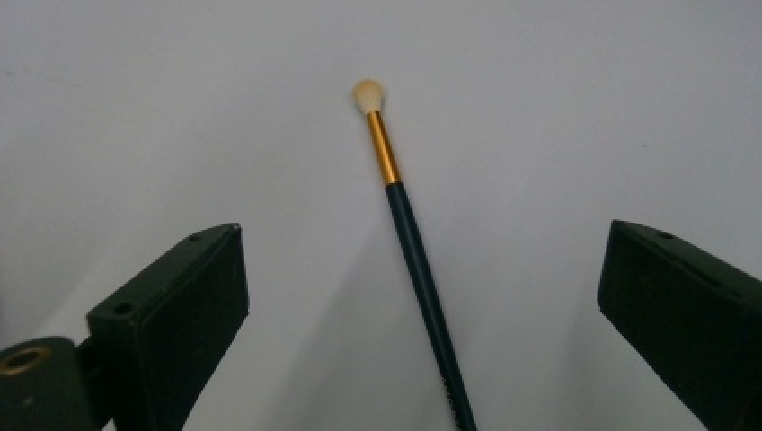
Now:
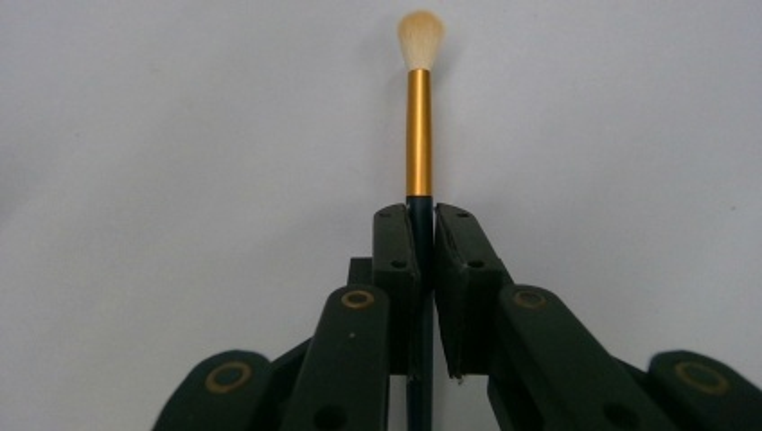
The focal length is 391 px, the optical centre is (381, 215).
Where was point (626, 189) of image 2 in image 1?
[557, 149]
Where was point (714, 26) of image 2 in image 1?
[588, 34]
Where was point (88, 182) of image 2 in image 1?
[162, 222]
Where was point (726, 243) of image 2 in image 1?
[644, 171]
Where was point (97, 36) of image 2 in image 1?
[162, 126]
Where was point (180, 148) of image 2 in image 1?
[226, 186]
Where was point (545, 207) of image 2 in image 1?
[500, 173]
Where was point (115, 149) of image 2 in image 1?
[180, 196]
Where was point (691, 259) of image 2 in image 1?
[621, 188]
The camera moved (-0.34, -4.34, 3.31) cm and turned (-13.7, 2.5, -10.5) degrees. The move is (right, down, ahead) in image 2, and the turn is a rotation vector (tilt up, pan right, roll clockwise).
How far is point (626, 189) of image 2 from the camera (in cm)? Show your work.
Match in image 1: (557, 149)
Lens distortion: small
Corrected for the turn = (557, 149) rotated by (13.7, -2.5, 10.5) degrees = (565, 84)
Parallax in y = 84 - 189 = -105 px
Pixels from centre = 84 - 215 = -131 px
Depth = (focal length * move down - pixels from centre * move ahead) / parallax = (391 * (-4.34) - (-131) * 3.31) / (-105) = (-1696.94 - (-433.61)) / (-105) = -1263.33 / (-105) = 12.0 cm
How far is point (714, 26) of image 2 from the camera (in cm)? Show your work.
Match in image 1: (588, 34)
Lens distortion: small
Corrected for the turn = (588, 34) rotated by (13.7, -2.5, 10.5) degrees = (636, -41)
Parallax in x = 636 - 714 = -78 px
Pixels from centre = 636 - 381 = 255 px
Depth = (focal length * move right - pixels from centre * move ahead) / parallax = (391 * (-0.34) - 255 * 3.31) / (-78) = (-132.94 - 844.05) / (-78) = -976.99 / (-78) = 12.5 cm
